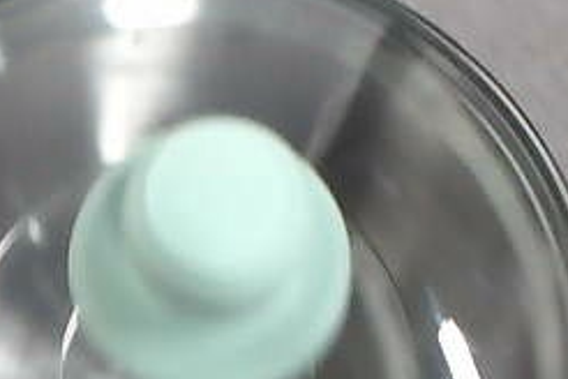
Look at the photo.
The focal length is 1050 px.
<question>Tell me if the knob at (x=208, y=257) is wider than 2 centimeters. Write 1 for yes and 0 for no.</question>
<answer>1</answer>
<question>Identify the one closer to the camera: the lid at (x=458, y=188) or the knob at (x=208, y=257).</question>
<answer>Closer: the knob</answer>
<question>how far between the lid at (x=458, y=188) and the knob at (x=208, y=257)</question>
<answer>My estimate is 82 millimeters.</answer>
